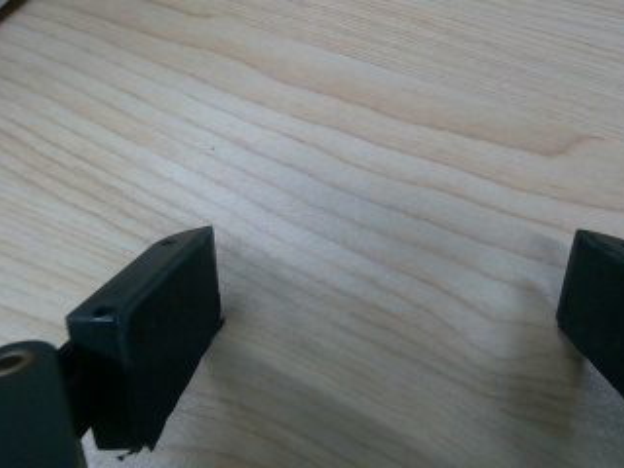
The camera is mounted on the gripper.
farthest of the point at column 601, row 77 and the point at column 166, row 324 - the point at column 601, row 77
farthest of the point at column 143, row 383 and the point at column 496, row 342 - the point at column 496, row 342
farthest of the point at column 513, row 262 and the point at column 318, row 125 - the point at column 318, row 125
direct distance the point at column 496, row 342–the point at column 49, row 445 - 8.5cm
